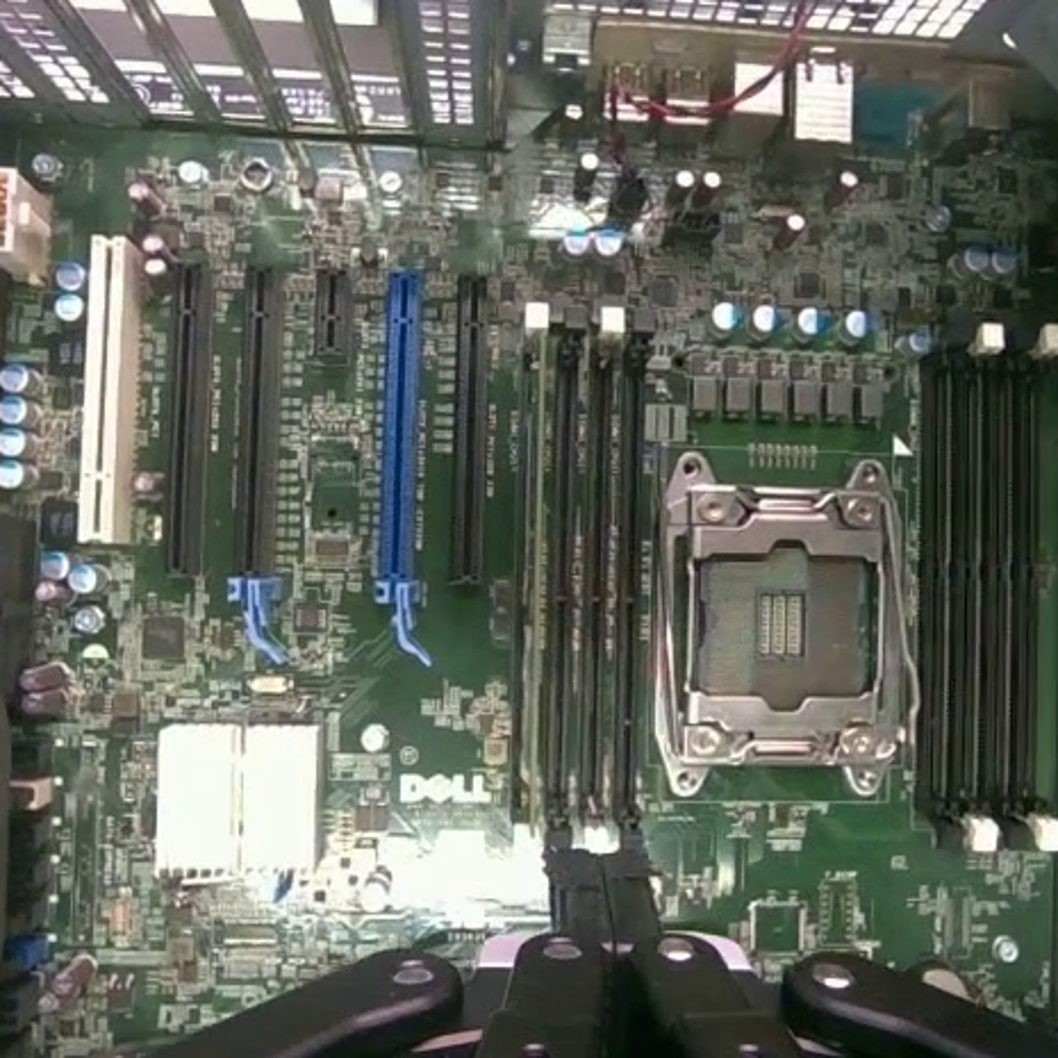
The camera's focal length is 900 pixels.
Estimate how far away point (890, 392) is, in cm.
28.2
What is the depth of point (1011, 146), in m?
0.29
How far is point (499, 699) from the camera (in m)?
0.27
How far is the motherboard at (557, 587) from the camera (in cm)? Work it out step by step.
Physical size ≈ 30.4 cm
Edges: (39, 603), (1051, 572)
Size in pixels = √((1051 - 39)² + (603 - 572)²) = 1012 px
Distance = focal length · physical size / size in pixels = 900 · 30.4 / 1012 = 27.0 cm
